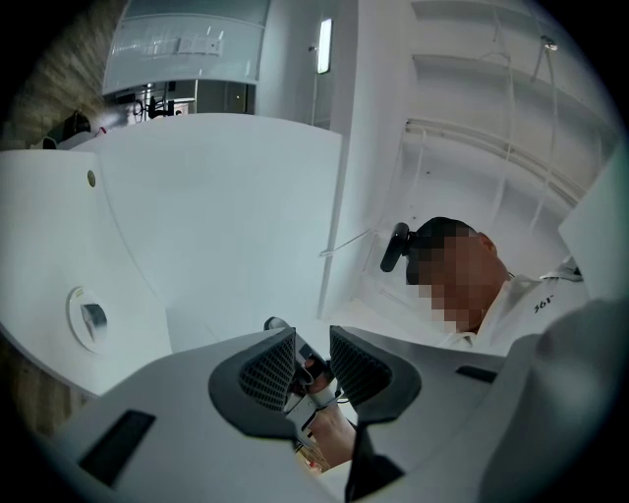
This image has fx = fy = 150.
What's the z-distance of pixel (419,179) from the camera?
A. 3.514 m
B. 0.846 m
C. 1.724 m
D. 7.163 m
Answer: C
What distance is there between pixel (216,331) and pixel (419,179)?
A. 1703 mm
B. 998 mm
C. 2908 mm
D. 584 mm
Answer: C
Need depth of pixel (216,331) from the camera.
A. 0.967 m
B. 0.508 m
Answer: A
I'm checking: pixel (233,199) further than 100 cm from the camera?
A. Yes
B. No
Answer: B
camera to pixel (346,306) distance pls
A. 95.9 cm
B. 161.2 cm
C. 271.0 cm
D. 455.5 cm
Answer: C
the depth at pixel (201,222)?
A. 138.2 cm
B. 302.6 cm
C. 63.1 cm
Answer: C
